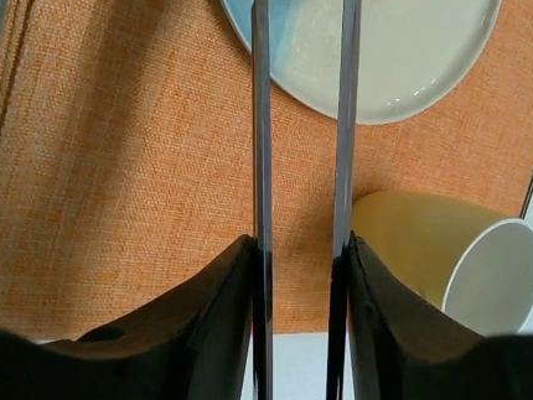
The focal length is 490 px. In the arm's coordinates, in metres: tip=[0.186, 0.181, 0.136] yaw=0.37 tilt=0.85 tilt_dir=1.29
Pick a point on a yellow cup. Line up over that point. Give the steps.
Yellow cup: pixel (429, 228)
Where the gripper would land: (177, 177)
Gap right in the picture ≈ 0.107 m
Gap up in the picture ≈ -0.026 m
Picture right, in the arm's axes = (cos(yaw), sin(yaw)) = (cos(0.37), sin(0.37)) = (0.932, 0.362)
Picture up, in the arm's axes = (-sin(yaw), cos(yaw)) = (-0.362, 0.932)
Move = gap right × picture right + gap up × picture up = 0.107 × (0.932, 0.362) + (-0.026) × (-0.362, 0.932) = (0.109, 0.015) m
New position = tip + move = (0.186, 0.181) + (0.109, 0.015) = (0.295, 0.196) m
Distance to move = √(0.109² + 0.015²) = 0.110 m
Lined up to begin with (within 0.02 m)? 0.110 ≥ 0.02, so no
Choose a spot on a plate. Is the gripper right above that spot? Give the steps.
Plate: pixel (424, 37)
Where the gripper would land: (177, 177)
Gap right in the picture ≈ 0.157 m
Gap up in the picture ≈ 0.073 m
Picture right, in the arm's axes = (cos(yaw), sin(yaw)) = (cos(0.37), sin(0.37)) = (0.932, 0.362)
Picture up, in the arm's axes = (-sin(yaw), cos(yaw)) = (-0.362, 0.932)
Move = gap right × picture right + gap up × picture up = 0.157 × (0.932, 0.362) + 0.073 × (-0.362, 0.932) = (0.120, 0.125) m
New position = tip + move = (0.186, 0.181) + (0.120, 0.125) = (0.306, 0.306) m
Distance to move = √(0.120² + 0.125²) = 0.173 m
Lined up (within 0.02 m)? 0.173 ≥ 0.02, so no
